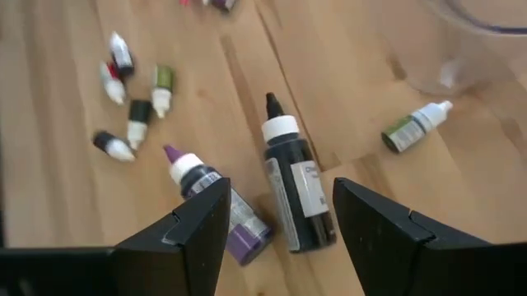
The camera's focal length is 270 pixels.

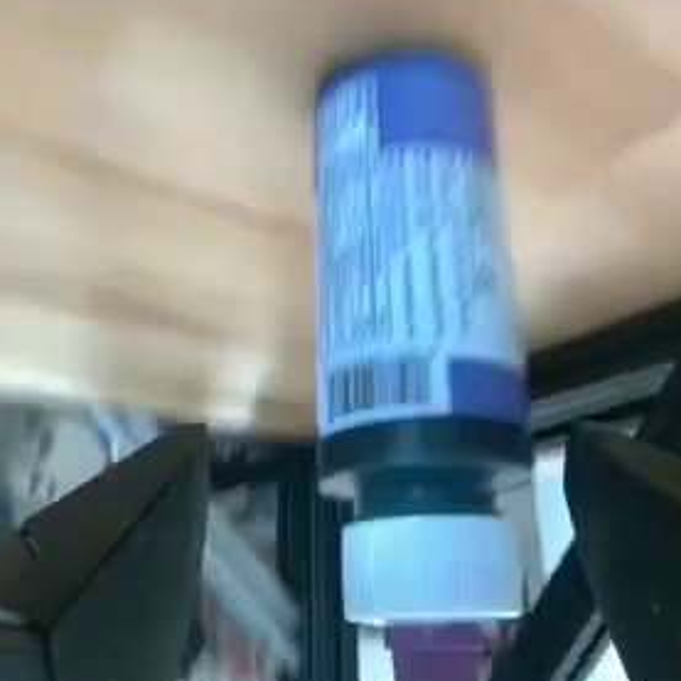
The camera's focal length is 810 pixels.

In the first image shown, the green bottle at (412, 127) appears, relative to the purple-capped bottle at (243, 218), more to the right.
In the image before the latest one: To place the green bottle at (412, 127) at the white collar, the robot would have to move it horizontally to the left in the image.
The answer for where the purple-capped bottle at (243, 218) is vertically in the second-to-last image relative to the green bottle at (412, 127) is down.
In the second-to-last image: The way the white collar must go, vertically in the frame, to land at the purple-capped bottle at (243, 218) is down.
